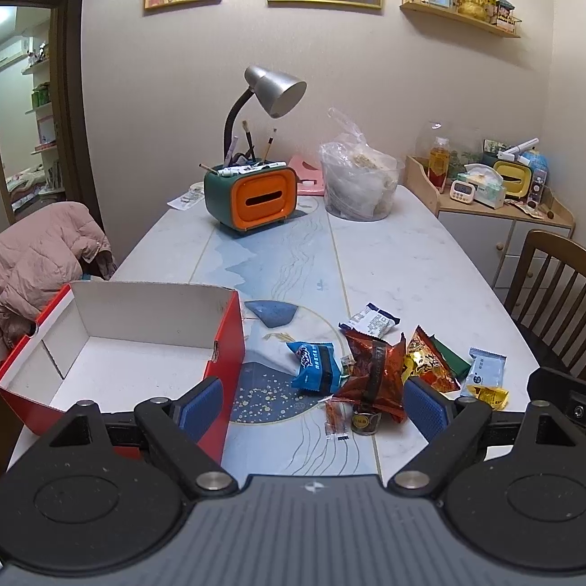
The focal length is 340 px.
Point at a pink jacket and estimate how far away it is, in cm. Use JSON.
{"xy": [29, 261], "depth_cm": 79.3}
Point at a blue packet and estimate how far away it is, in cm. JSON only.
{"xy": [320, 373], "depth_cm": 41.8}
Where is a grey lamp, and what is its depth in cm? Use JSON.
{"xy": [277, 90], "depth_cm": 76.5}
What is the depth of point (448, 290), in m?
0.627
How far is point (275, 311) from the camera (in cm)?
56.0
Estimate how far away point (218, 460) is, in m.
0.334
